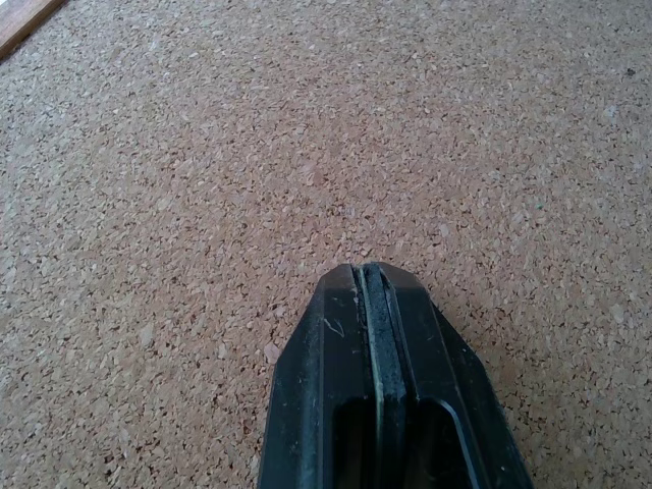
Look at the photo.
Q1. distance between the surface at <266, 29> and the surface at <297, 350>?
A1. The Euclidean distance from the surface at <266, 29> to the surface at <297, 350> measures 0.125m.

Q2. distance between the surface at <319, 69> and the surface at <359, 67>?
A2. The Euclidean distance from the surface at <319, 69> to the surface at <359, 67> measures 0.014m.

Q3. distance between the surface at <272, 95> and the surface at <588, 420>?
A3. The Euclidean distance from the surface at <272, 95> to the surface at <588, 420> measures 0.127m.

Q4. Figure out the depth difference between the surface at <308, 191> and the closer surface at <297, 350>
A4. Depth-wise, the surface at <308, 191> exceeds the surface at <297, 350> by 0.047m.

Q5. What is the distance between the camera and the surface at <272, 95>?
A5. The camera depth at the surface at <272, 95> is 0.133m.

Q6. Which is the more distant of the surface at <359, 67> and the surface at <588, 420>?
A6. In this photo, of the surface at <359, 67> and the surface at <588, 420>, the more distant one is the surface at <359, 67>.

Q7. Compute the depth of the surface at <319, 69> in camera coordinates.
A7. The estimated depth of the surface at <319, 69> from the camera is 0.137m.

